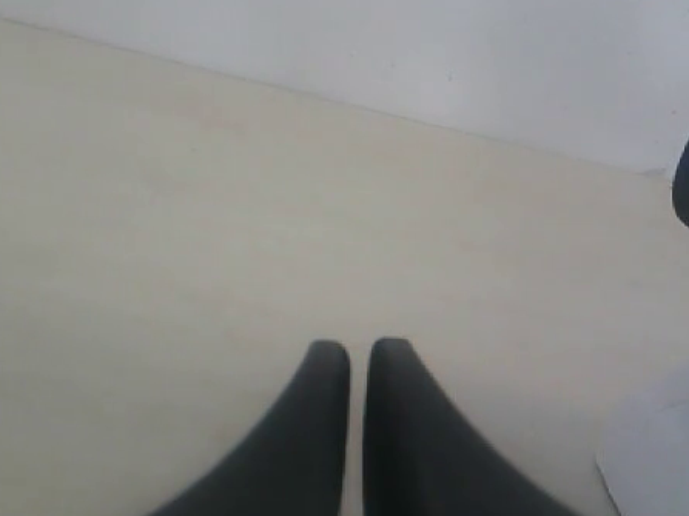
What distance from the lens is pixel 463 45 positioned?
0.629 metres

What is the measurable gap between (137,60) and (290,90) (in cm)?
12.8

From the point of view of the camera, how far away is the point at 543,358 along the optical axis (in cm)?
44.1

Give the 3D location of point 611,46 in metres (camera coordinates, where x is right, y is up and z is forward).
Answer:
(0.226, 0.179, 0.630)

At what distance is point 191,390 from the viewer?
1.173ft

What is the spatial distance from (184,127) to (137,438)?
0.935 feet

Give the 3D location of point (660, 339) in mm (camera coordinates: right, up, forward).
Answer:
(203, -52, 486)

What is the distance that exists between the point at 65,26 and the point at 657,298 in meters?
0.511

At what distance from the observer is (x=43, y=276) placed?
0.395 metres

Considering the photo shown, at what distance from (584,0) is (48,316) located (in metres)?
0.475

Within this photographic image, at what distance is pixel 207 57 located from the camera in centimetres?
64.2

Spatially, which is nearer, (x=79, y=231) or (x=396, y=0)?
(x=79, y=231)

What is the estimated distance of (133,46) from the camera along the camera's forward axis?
64.0 cm

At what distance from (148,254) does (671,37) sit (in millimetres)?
472

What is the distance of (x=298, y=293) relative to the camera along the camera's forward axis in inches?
17.02

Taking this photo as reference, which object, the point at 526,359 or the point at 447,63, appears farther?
the point at 447,63

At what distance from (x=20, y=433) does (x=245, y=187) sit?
234 mm

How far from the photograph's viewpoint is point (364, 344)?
412 millimetres

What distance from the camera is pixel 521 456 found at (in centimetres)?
37.6

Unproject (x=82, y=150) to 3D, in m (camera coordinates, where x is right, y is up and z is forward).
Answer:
(-0.170, 0.071, 0.499)

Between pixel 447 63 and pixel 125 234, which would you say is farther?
pixel 447 63
